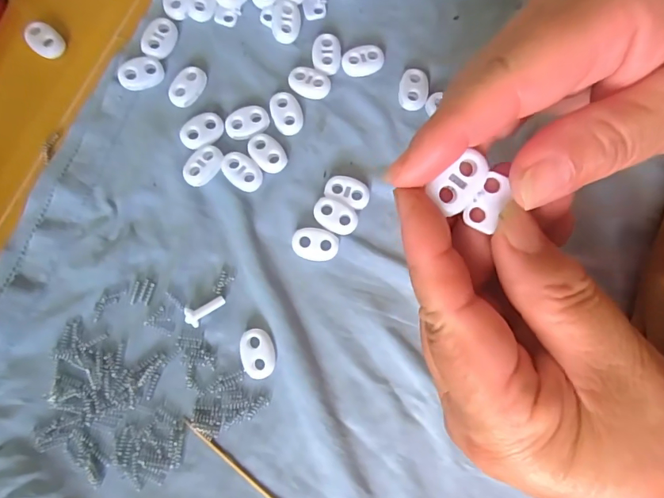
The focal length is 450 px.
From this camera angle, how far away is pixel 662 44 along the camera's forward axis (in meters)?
0.124

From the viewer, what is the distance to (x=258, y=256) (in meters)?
0.216

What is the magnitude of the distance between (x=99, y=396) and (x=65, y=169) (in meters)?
0.112

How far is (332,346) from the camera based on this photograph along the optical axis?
212mm

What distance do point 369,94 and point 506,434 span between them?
6.97 inches

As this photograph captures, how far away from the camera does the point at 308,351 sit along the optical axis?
0.208m

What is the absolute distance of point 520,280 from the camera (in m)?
0.132

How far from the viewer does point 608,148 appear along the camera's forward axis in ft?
0.421

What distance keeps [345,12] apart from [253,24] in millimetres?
51

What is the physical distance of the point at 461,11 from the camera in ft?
0.805

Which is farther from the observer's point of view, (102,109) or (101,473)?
(102,109)

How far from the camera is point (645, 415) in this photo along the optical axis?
0.120 metres

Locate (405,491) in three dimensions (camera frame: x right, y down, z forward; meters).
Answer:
(0.033, 0.108, 0.200)

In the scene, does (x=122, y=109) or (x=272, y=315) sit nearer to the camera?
(x=272, y=315)

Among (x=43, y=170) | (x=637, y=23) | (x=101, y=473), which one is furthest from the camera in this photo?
(x=43, y=170)

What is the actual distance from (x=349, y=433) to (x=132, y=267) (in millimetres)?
129

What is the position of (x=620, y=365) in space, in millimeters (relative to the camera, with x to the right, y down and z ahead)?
(79, 32, 124)

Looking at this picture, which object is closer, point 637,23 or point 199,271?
point 637,23

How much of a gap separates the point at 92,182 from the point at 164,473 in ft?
0.468

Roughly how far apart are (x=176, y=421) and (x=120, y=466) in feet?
0.097

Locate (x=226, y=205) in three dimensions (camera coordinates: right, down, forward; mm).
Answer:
(-52, -21, 223)

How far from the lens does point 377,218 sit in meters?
0.225

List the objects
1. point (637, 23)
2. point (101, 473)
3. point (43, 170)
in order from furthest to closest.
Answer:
point (43, 170) → point (101, 473) → point (637, 23)
